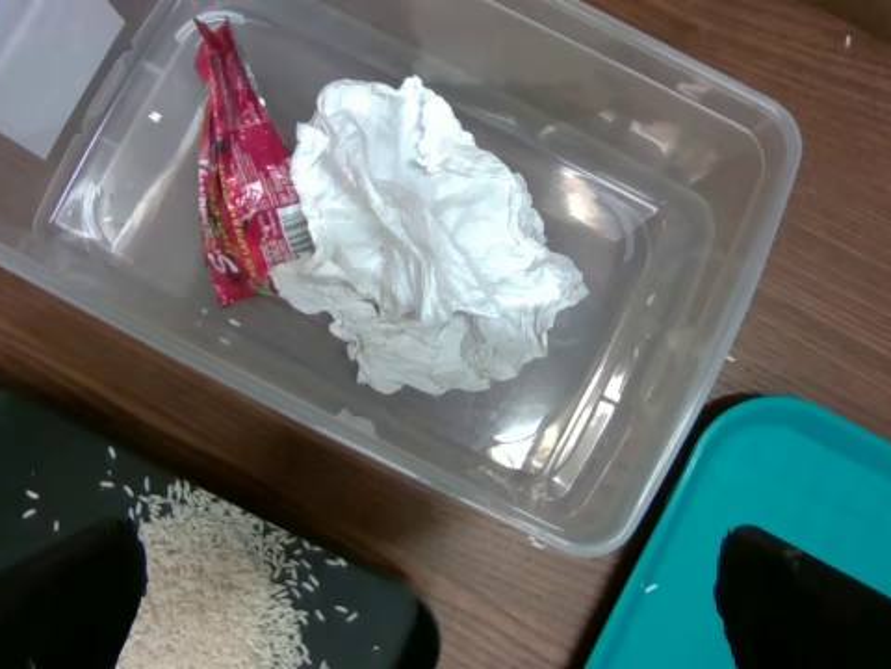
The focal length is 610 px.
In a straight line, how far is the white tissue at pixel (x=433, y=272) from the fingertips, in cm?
20.3 centimeters

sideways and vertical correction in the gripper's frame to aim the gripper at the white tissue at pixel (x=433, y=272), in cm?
0.1 centimeters to the right, 2.7 centimeters down

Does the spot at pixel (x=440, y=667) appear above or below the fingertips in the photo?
Below

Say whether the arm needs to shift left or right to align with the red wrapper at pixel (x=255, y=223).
Left

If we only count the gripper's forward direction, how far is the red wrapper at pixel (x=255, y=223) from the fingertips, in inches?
8.6 inches

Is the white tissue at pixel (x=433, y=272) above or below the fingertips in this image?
Above

